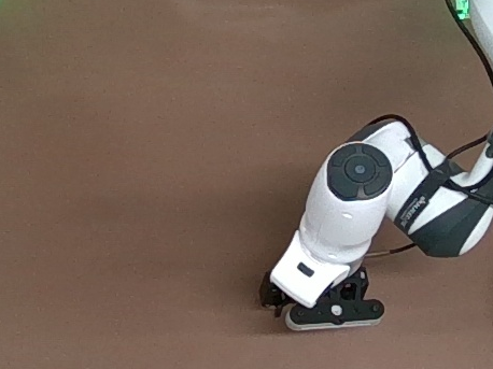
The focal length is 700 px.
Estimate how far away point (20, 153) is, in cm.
116.3
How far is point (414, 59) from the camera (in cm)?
121.8
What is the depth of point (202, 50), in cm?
121.7
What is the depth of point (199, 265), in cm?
110.1
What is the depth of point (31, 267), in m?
1.100
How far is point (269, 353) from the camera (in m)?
1.057
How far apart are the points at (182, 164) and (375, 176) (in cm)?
48.9
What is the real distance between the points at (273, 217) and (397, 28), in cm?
42.0
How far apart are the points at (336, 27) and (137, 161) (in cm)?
42.9
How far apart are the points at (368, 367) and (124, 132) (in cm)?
54.7
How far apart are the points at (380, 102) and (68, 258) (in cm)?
58.1
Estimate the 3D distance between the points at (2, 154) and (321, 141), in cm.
52.9
